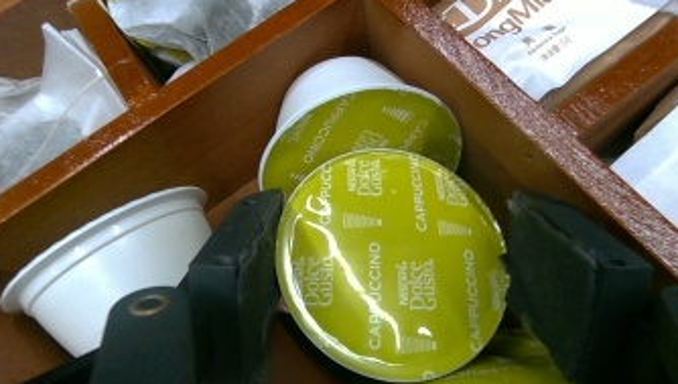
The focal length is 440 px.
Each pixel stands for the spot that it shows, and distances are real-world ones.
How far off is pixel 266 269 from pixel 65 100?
8.9 cm

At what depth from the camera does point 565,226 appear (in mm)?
70

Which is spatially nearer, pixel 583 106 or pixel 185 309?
pixel 185 309

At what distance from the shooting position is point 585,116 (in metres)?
0.088

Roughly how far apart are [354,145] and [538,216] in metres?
0.047

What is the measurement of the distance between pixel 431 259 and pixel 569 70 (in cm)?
6.0

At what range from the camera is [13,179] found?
0.407 ft

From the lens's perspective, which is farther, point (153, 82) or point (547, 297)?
point (153, 82)

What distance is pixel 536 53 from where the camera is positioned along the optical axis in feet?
0.365

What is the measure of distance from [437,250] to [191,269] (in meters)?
0.052

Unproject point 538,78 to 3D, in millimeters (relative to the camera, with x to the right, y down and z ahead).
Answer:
(50, -28, 108)

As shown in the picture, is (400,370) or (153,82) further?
(153,82)

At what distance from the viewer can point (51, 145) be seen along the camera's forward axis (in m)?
0.124

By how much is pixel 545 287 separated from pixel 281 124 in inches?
2.79

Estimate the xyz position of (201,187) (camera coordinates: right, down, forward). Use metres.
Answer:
(-0.040, -0.001, 0.131)

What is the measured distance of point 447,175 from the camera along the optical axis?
100 mm

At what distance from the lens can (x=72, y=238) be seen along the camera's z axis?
0.094 metres

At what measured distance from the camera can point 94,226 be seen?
0.095m

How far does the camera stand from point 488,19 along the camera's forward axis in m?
0.120

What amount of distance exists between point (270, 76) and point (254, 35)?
0.035ft

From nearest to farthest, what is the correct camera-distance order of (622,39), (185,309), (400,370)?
(185,309), (400,370), (622,39)

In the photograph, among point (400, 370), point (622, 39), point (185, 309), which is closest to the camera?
point (185, 309)

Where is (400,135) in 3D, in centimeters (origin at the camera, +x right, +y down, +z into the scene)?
(1.5, -1.4, 10.8)
